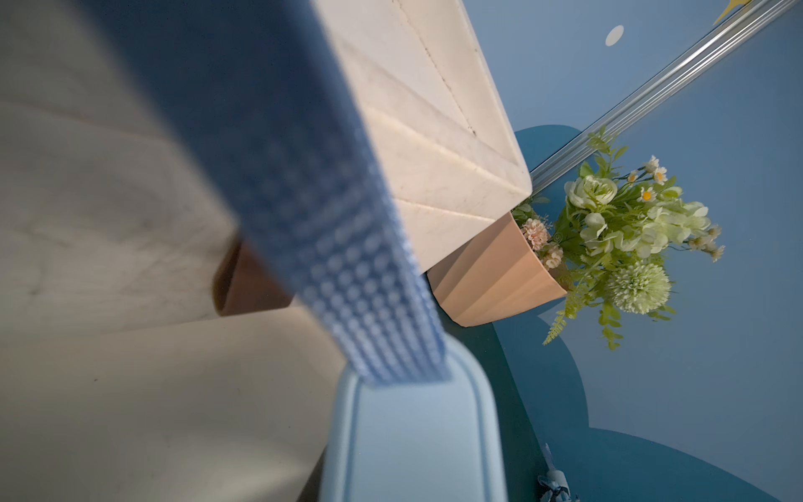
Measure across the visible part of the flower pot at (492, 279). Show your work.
Actual size: about 16.3 cm
Edge pixels: (449, 316), (535, 254)
Apparent size = sqrt((535 - 449)^2 + (316 - 254)^2) = 106 px
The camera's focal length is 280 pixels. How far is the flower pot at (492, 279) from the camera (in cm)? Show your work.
Distance = focal length * actual size / apparent size = 280 * 16.3 / 106 = 43.1 cm
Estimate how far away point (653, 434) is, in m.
0.45
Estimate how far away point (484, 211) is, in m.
0.13
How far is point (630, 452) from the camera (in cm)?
46.1
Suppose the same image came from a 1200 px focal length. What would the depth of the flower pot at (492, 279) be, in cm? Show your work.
Distance = focal length * actual size / apparent size = 1200 * 16.3 / 106 = 184.5 cm
